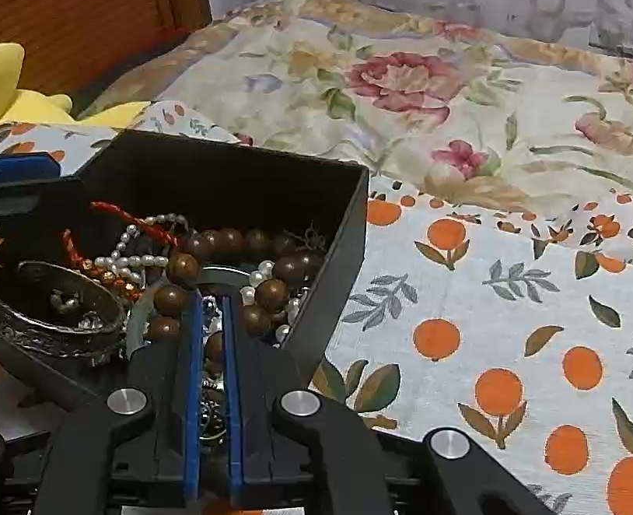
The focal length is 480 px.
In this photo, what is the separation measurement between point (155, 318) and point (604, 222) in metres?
0.517

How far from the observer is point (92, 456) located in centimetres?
6.4

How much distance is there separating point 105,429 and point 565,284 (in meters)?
0.213

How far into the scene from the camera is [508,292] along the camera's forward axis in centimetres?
21.4

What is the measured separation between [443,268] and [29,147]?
32.2 cm

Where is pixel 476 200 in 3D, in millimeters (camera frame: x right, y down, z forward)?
(233, -75, 664)

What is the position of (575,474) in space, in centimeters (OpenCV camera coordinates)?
(10.4, 8.5, 15.2)

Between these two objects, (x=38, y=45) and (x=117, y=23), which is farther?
(x=117, y=23)

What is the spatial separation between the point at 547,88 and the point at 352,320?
933 millimetres

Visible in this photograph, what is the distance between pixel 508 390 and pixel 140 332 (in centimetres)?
14.9

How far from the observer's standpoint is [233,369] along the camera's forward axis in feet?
0.307

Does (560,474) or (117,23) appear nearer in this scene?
(560,474)

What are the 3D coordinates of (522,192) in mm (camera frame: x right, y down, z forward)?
(315, -86, 674)

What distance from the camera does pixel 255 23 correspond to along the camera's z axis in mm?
1101

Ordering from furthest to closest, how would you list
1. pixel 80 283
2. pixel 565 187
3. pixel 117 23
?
pixel 117 23 > pixel 565 187 > pixel 80 283

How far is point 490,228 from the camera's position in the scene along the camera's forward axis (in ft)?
0.795

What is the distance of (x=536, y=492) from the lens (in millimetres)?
149

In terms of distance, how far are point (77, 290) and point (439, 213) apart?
0.185 m

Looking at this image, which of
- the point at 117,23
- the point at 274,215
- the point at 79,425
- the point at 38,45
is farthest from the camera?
the point at 117,23

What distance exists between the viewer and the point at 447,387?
0.604 ft

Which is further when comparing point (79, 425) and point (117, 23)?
point (117, 23)

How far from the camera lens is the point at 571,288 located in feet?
0.695

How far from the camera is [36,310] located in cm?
18.9
